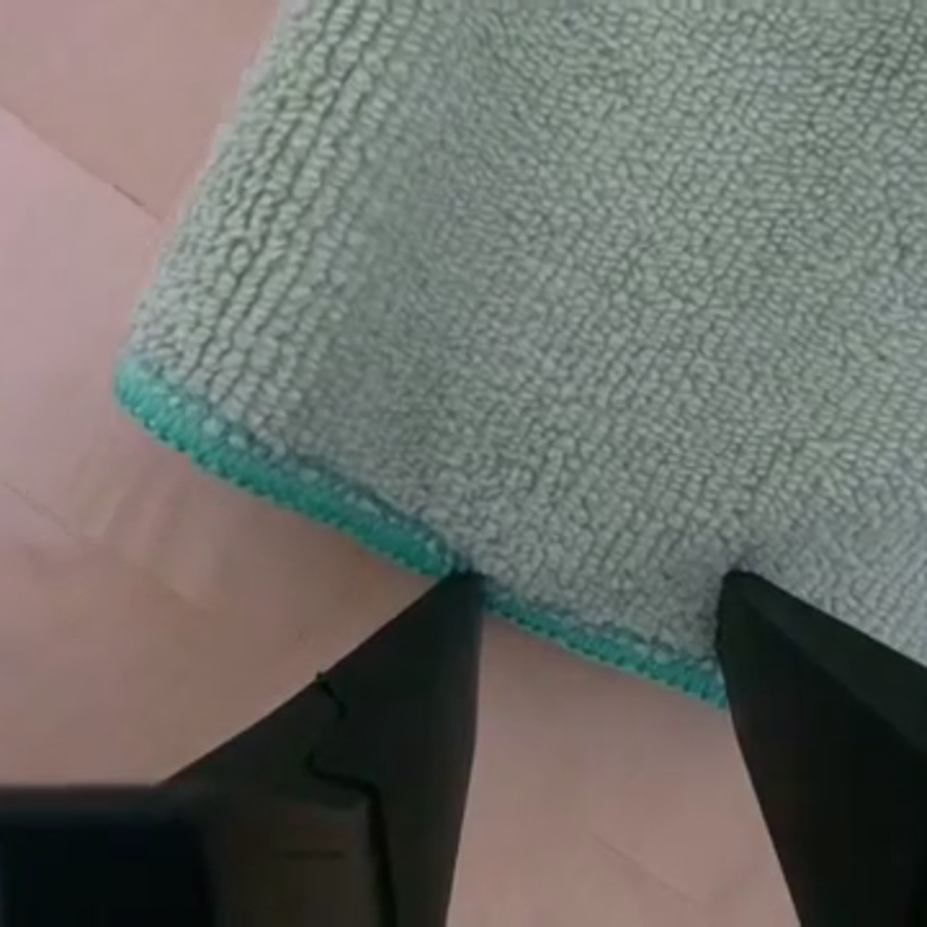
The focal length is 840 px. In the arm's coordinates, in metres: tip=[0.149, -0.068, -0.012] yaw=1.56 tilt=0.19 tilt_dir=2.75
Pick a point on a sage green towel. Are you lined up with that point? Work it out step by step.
Sage green towel: pixel (670, 292)
Going straight down, the gripper lands at: (603, 616)
Offset right in the image ≈ 0.009 m
Offset up in the image ≈ 0.041 m
Image right, in the arm's axes = (cos(yaw), sin(yaw)) = (cos(1.56), sin(1.56)) = (0.011, 1.000)
Image up, in the arm's axes = (-sin(yaw), cos(yaw)) = (-1.000, 0.011)
Move = offset right × image right + offset up × image up = 0.009 × (0.011, 1.000) + 0.041 × (-1.000, 0.011) = (-0.041, 0.009) m
Target = tip + move = (0.149, -0.068) + (-0.041, 0.009) = (0.108, -0.059) m
Distance to move = √((-0.041)² + 0.009²) = 0.042 m
Lined up (within 0.02 m)? 0.042 ≥ 0.02, so no
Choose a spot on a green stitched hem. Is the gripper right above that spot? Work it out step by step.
Green stitched hem: pixel (299, 485)
Going straight down, the gripper lands at: (603, 616)
Offset right in the image ≈ -0.037 m
Offset up in the image ≈ 0.019 m
Image right, in the arm's axes = (cos(yaw), sin(yaw)) = (cos(1.56), sin(1.56)) = (0.011, 1.000)
Image up, in the arm's axes = (-sin(yaw), cos(yaw)) = (-1.000, 0.011)
Move = offset right × image right + offset up × image up = -0.037 × (0.011, 1.000) + 0.019 × (-1.000, 0.011) = (-0.019, -0.037) m
Target = tip + move = (0.149, -0.068) + (-0.019, -0.037) = (0.130, -0.105) m
Distance to move = √((-0.019)² + (-0.037)²) = 0.042 m
Lined up (within 0.02 m)? 0.042 ≥ 0.02, so no
